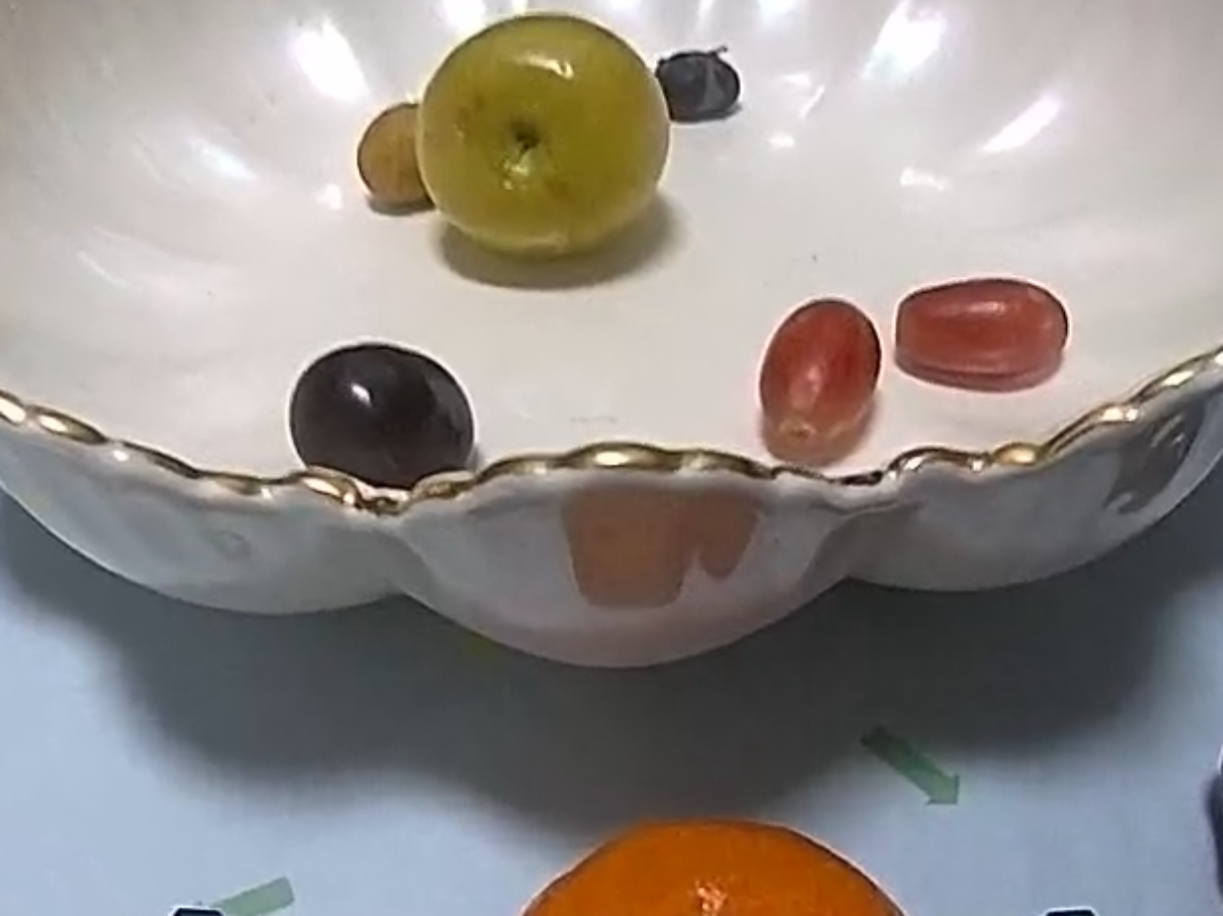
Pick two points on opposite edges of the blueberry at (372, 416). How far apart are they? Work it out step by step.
Physical span ≈ 2.7 cm
Edges: (290, 416), (471, 416)
Span in the image = 471 - 290 = 181 px
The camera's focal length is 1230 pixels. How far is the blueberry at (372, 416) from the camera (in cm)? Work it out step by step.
Distance = focal length · physical span / span in the image = 1230 · 2.7 / 181 = 18.3 cm
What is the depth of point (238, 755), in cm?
16.5
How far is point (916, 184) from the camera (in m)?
0.254
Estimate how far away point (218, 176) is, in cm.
25.3
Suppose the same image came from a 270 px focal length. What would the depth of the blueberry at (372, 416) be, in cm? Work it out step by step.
Distance = focal length · physical span / span in the image = 270 · 2.7 / 181 = 4.0 cm
